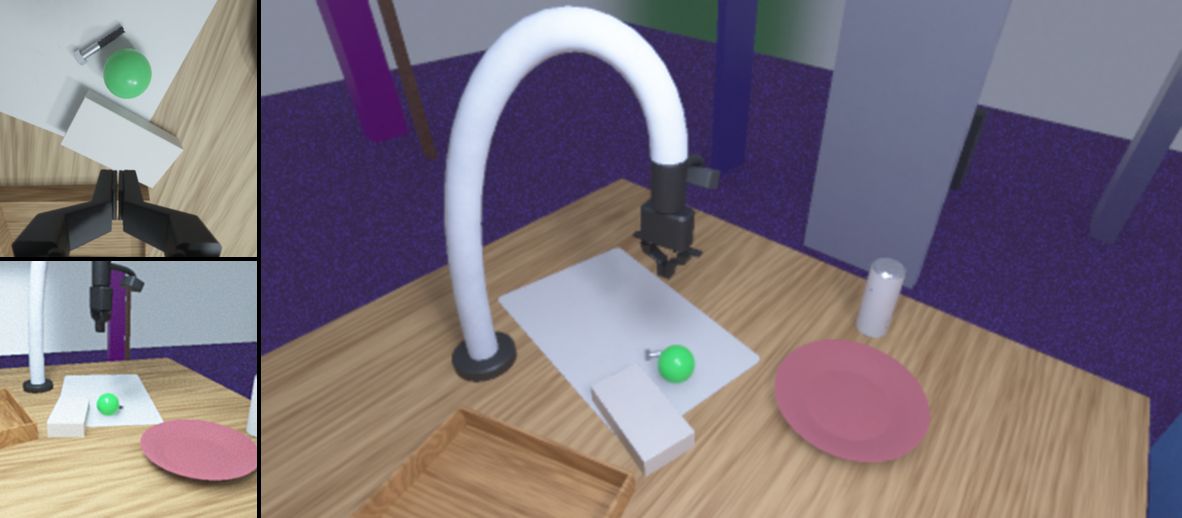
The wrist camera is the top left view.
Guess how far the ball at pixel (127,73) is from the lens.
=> Around 237 mm.
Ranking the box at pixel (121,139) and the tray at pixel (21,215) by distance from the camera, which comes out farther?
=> The tray.
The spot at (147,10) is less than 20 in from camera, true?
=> Yes.
